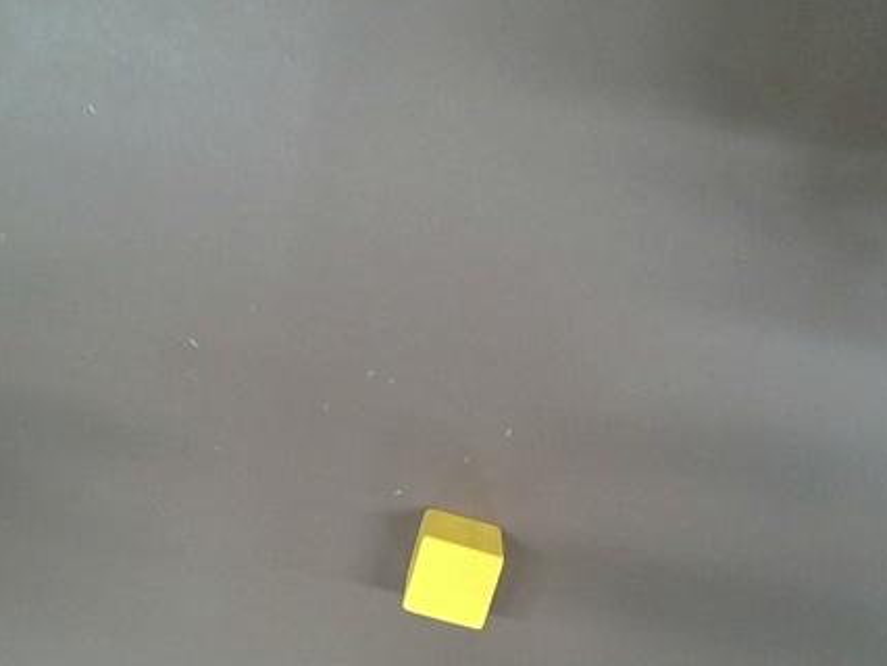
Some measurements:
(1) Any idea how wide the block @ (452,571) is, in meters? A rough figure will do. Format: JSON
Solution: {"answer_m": 0.05}
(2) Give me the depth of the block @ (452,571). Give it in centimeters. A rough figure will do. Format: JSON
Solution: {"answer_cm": 47}
